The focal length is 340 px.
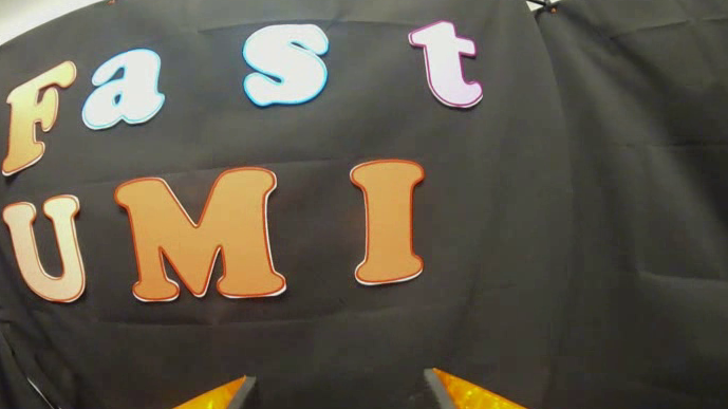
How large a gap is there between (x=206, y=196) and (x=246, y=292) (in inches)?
10.19

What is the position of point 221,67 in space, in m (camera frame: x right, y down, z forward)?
(-0.319, -0.373, 0.677)

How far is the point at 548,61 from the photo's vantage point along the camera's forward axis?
35.34 inches

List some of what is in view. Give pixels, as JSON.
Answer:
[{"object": "booth wall", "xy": [658, 219]}]

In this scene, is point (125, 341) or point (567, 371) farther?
point (567, 371)

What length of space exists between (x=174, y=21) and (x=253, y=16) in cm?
20.6

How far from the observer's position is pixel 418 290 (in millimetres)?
785

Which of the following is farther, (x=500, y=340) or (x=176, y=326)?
(x=500, y=340)

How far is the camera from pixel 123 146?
0.62m

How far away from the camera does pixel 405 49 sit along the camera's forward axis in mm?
780

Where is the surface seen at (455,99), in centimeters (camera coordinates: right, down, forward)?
(23.5, -30.7, 80.7)

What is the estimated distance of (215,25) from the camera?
0.67 metres

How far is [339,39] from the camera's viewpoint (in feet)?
2.43

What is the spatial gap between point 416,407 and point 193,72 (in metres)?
1.14

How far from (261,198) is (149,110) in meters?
0.36

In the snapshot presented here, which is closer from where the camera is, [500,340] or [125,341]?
[125,341]

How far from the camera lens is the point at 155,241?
64.6 cm

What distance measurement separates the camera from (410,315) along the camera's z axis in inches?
30.65
